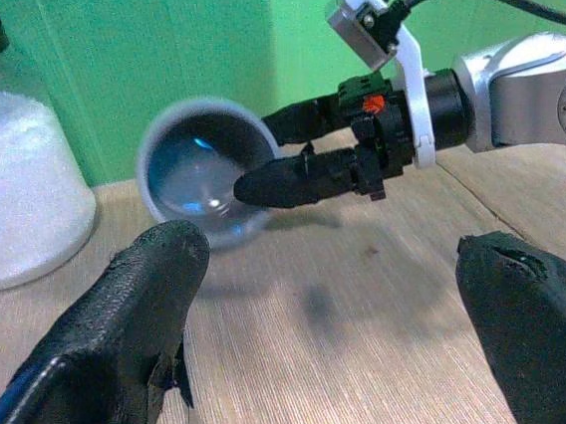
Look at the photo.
<question>Which lies at the greater depth: the surface at (206, 393) or the surface at (61, 264)?</question>
<answer>surface at (61, 264)</answer>
<question>how far the surface at (61, 264) from the surface at (323, 347)
Answer in m.</question>
<answer>0.184</answer>
<question>depth from camera for the surface at (241, 387)
Answer in m.</question>
<answer>0.212</answer>
<question>If you stretched a string from the surface at (241, 387) straight to the surface at (206, 393), how long would it be in m?</question>
<answer>0.018</answer>
<question>distance camera the surface at (292, 350)
Answer in m.</question>
<answer>0.227</answer>
<question>Range to the surface at (323, 347) in m?</question>
<answer>0.227</answer>
